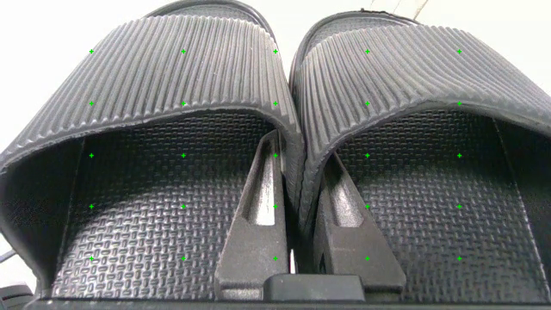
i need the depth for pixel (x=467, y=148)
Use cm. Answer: 13
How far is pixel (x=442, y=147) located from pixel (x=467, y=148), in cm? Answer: 1
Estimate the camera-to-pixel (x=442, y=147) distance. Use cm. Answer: 14
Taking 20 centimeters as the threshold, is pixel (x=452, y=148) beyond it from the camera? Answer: No.
